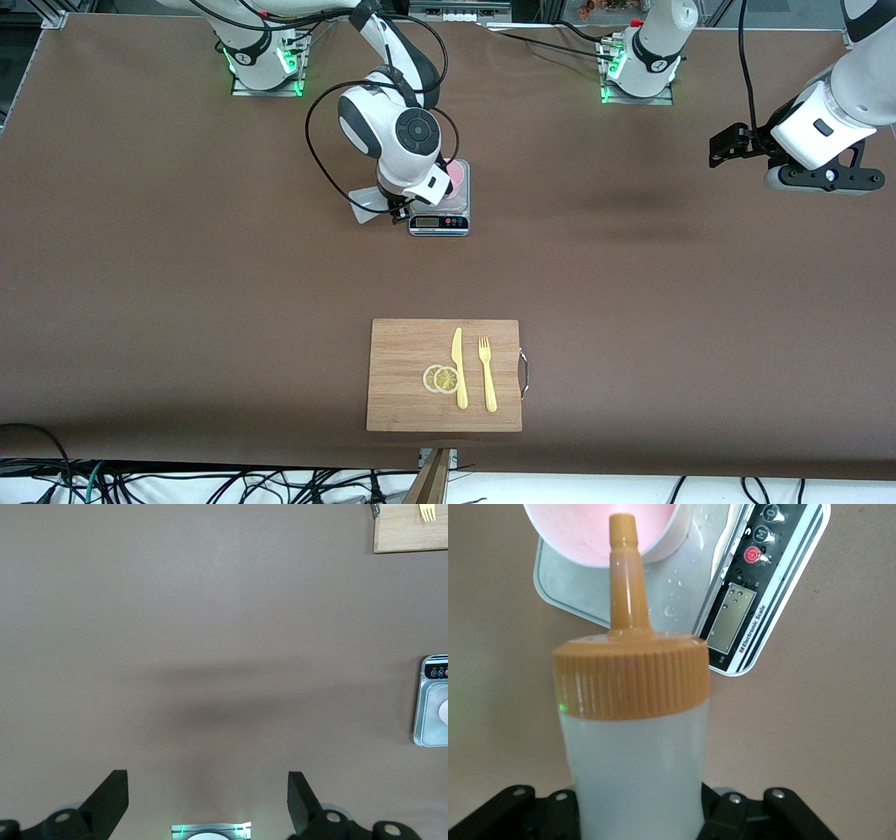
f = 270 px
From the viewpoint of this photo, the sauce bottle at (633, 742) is 81 mm away.
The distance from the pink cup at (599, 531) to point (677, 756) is 195 mm.
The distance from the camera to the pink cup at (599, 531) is 159 mm.
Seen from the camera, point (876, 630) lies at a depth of 217 mm.
